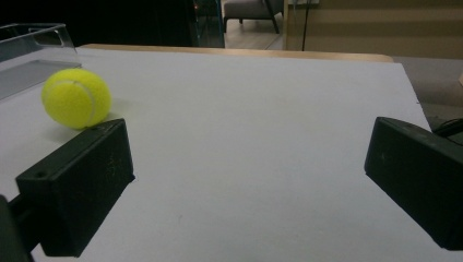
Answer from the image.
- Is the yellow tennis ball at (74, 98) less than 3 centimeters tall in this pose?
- Nope
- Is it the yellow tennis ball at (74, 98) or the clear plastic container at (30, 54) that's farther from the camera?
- The clear plastic container
